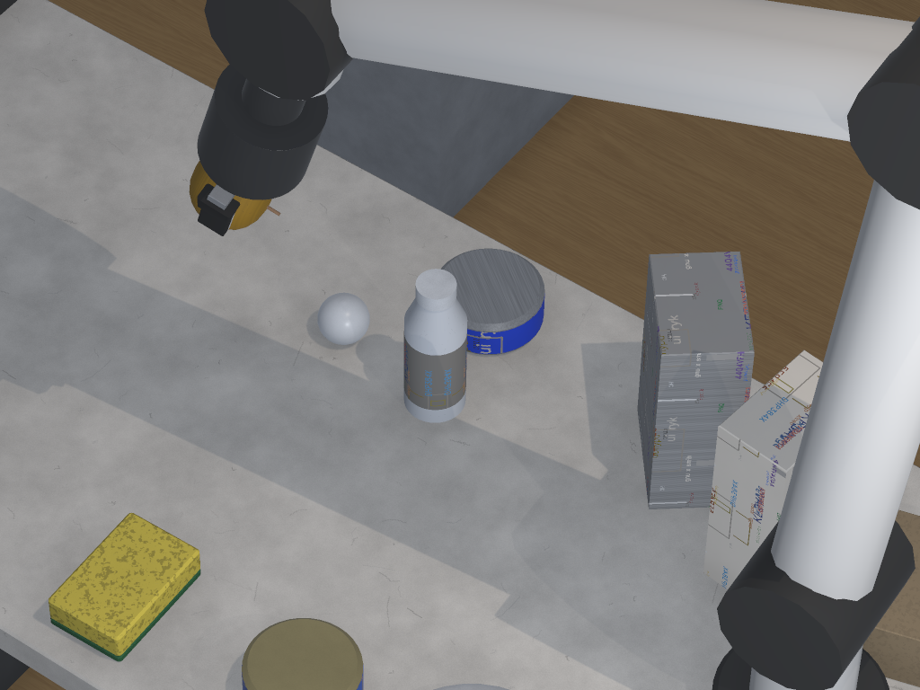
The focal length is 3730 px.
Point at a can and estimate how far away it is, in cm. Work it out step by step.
Location: (498, 299)
Edge pixels: (464, 309), (542, 283)
Span in the image = sqrt((542 - 464)^2 + (309 - 283)^2) = 82 px
Physical span: about 6.5 cm
Depth = focal length * physical span / span in the image = 3730 * 6.5 / 82 = 295.7 cm
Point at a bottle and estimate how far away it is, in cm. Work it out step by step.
Location: (435, 349)
Edge pixels: (404, 345), (466, 345)
Span in the image = 466 - 404 = 62 px
Physical span: about 4.6 cm
Depth = focal length * physical span / span in the image = 3730 * 4.6 / 62 = 276.7 cm
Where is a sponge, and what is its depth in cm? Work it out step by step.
Location: (125, 587)
Edge pixels: (77, 638), (172, 534)
Span in the image = sqrt((172 - 77)^2 + (638 - 534)^2) = 141 px
Physical span: about 10.2 cm
Depth = focal length * physical span / span in the image = 3730 * 10.2 / 141 = 269.8 cm
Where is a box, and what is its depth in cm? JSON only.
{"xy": [691, 370], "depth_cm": 262.6}
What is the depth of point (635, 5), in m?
2.20
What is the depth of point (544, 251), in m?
4.05
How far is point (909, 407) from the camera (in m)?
2.29
